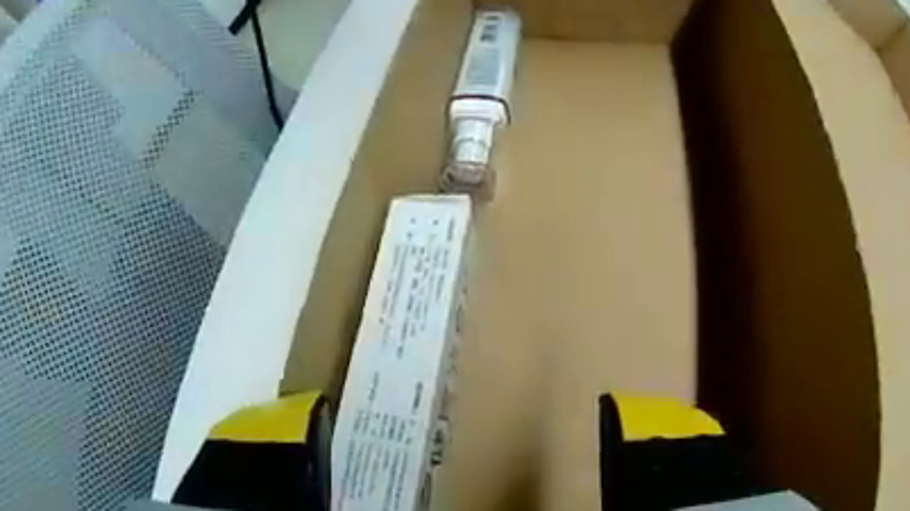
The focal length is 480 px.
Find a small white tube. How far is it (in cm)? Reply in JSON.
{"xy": [489, 66], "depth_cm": 24.3}
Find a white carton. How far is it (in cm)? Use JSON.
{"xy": [386, 457], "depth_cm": 11.6}
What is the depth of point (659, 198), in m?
0.216
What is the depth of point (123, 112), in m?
0.220
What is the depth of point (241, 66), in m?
0.281
